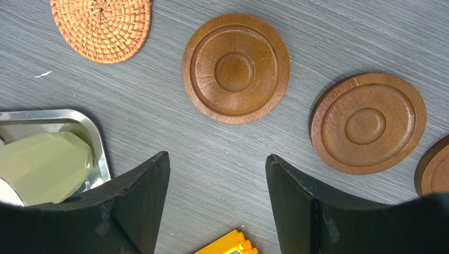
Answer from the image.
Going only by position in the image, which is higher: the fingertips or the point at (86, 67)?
The point at (86, 67)
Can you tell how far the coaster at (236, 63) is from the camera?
Around 9.2in
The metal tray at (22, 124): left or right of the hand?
Left
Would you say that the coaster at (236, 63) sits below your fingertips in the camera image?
No
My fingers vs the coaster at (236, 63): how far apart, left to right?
Right by 0.7in
